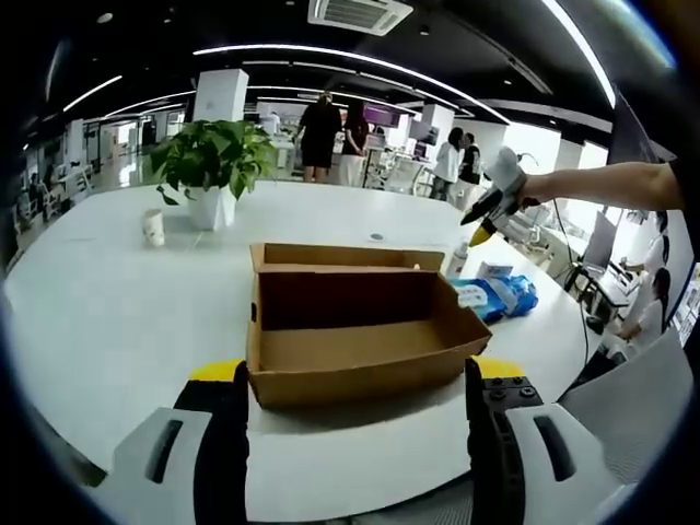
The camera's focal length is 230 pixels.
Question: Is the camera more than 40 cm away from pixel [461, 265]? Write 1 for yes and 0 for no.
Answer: 1

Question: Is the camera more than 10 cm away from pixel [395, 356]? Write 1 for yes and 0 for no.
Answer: 1

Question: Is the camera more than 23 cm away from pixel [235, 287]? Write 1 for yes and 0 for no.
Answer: 1

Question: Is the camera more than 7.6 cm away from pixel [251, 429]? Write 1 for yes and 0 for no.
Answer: 1

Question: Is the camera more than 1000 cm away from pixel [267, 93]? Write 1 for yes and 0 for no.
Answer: 0

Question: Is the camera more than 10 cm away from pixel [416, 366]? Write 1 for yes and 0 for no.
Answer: 1

